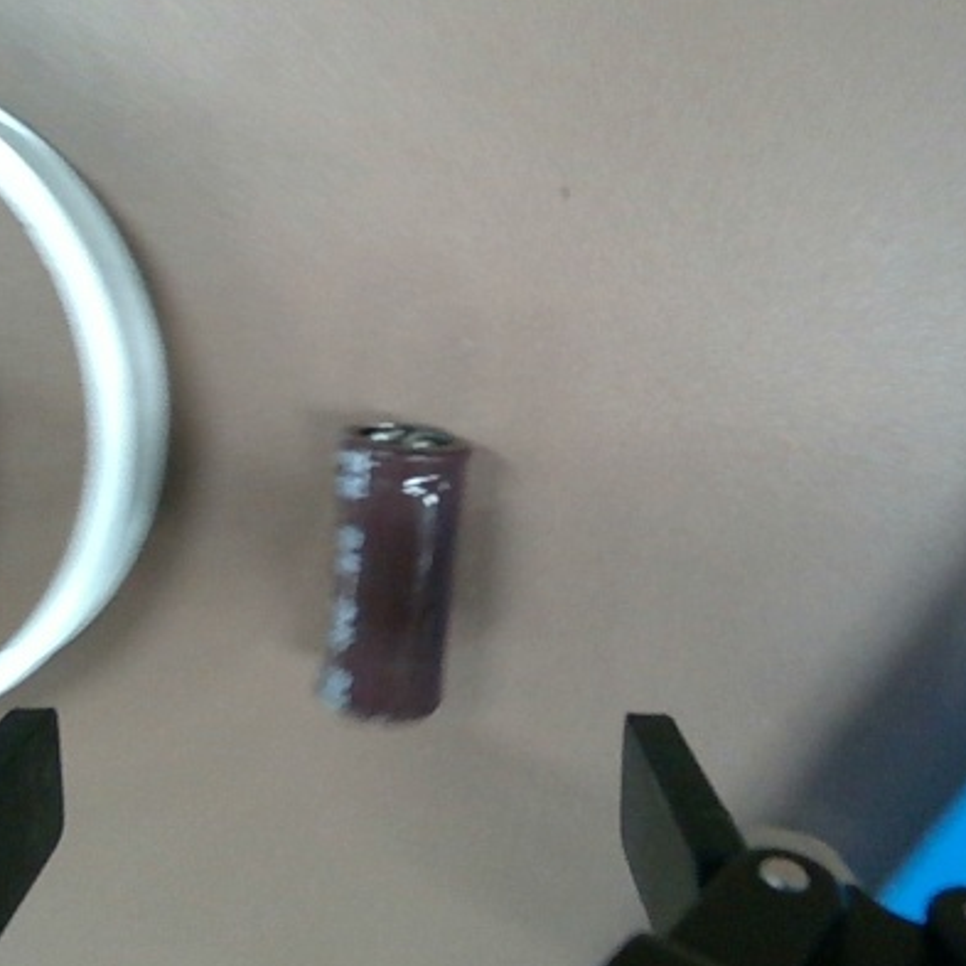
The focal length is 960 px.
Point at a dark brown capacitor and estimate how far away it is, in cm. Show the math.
Pixel: (399, 569)
Endpoints: (374, 718), (407, 422)
Span in pixels = √((407 − 374)² + (718 − 422)²) = 298 px
True span ≈ 6.6 cm
Depth = focal length × true span ÷ span in pixels = 960 × 6.6 ÷ 298 = 21.3 cm
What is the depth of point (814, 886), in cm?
10.2
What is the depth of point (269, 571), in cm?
23.4
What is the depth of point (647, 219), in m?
0.212
